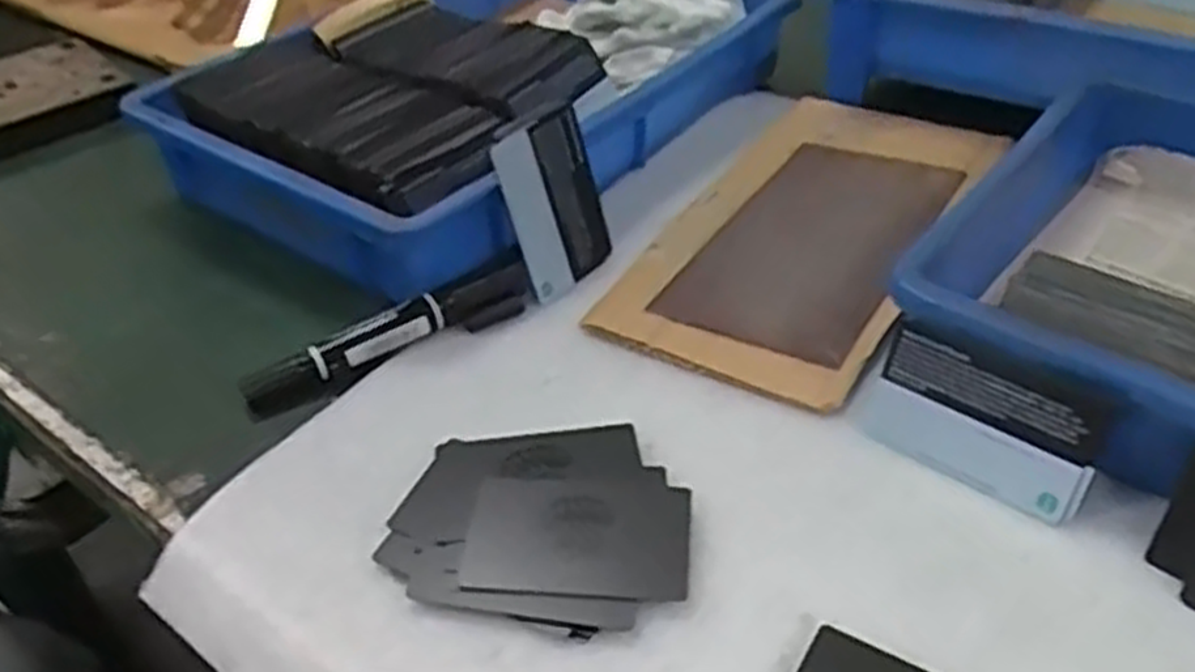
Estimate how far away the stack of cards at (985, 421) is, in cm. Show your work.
Opposite edges: (872, 378), (1091, 482)
Actual span ≈ 9.8 cm
Apparent span = √((1091 − 872)² + (482 − 378)²) = 242 px
Focal length ≈ 1020 px
Depth = focal length × actual span ÷ apparent span = 1020 × 9.8 ÷ 242 = 41.3 cm
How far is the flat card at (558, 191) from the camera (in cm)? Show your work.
Opposite edges: (517, 121), (570, 289)
Actual span ≈ 9.0 cm
Apparent span = √((570 − 517)² + (289 − 121)²) = 176 px
Depth = focal length × actual span ÷ apparent span = 1020 × 9.0 ÷ 176 = 52.2 cm
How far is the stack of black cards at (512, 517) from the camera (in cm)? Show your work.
Opposite edges: (373, 553), (691, 521)
Actual span ≈ 12.7 cm
Apparent span = √((691 − 373)² + (553 − 521)²) = 320 px
Depth = focal length × actual span ÷ apparent span = 1020 × 12.7 ÷ 320 = 40.5 cm
